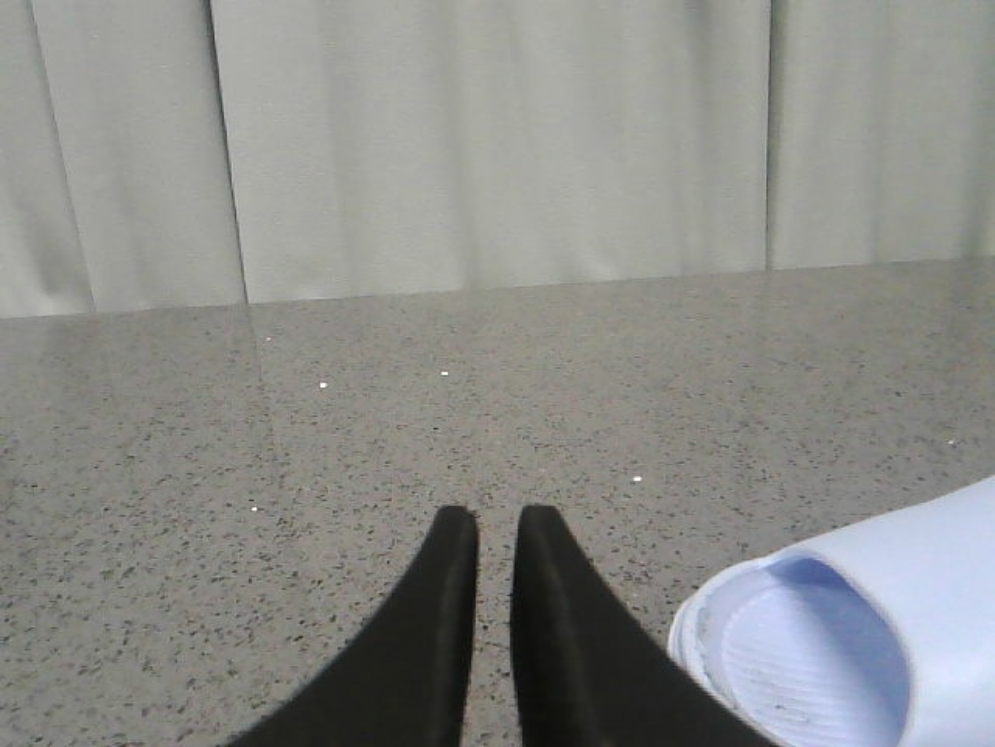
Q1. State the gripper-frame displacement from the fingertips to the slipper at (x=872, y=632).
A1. 11 cm right / 8 cm down / 8 cm forward

